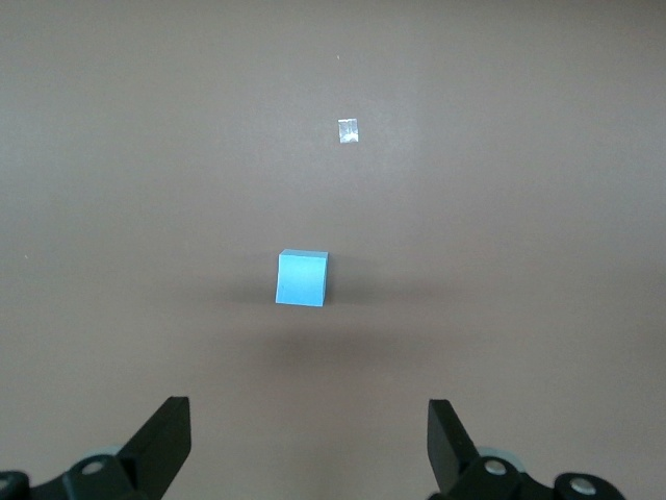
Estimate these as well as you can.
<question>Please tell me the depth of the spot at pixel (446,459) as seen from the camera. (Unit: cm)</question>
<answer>Roughly 12.3 centimeters.</answer>
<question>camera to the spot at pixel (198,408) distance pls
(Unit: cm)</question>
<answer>Roughly 58.3 centimeters.</answer>
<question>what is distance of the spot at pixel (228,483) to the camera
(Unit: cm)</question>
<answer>Roughly 59.9 centimeters.</answer>
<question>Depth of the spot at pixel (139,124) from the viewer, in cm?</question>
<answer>Roughly 52.6 centimeters.</answer>
